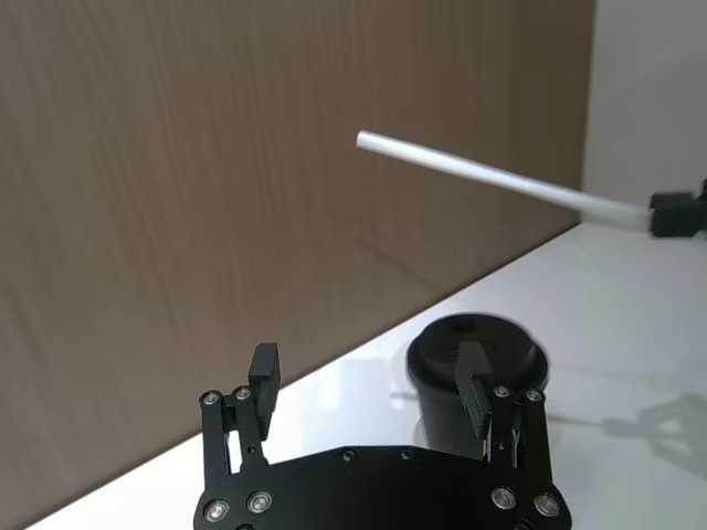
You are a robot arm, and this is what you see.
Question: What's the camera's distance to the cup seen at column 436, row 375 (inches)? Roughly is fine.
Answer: 10

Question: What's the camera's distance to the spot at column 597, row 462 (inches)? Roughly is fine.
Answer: 10

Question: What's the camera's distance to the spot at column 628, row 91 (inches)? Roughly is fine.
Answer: 24

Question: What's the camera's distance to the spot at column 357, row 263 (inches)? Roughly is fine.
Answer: 16

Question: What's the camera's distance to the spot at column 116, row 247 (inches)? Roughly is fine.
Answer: 11

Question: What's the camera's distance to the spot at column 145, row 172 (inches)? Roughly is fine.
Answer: 11

